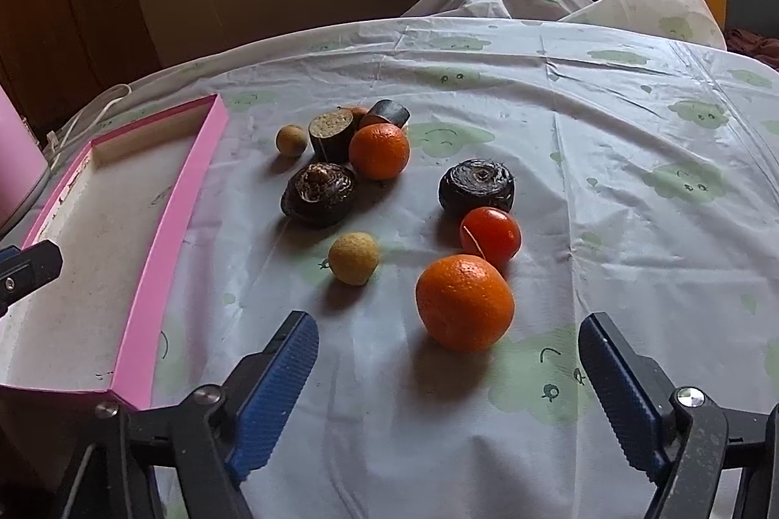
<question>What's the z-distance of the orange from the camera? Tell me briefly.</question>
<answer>About 14.1 centimetres.</answer>
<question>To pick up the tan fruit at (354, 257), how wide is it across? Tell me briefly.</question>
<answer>2.8 centimetres wide.</answer>
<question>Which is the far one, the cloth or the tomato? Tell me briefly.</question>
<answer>The cloth.</answer>
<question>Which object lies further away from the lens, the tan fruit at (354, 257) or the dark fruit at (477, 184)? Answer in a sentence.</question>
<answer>The dark fruit, it's more distant.</answer>
